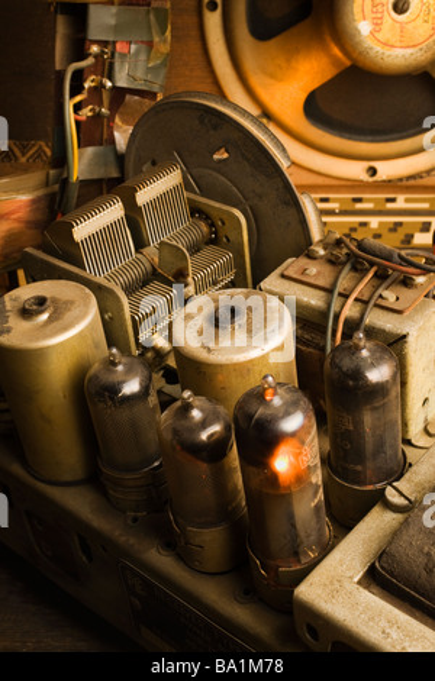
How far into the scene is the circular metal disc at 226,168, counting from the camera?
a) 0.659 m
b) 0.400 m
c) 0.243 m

b) 0.400 m

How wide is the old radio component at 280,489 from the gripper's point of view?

0.019 m

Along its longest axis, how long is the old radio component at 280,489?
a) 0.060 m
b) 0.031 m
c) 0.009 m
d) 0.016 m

a) 0.060 m

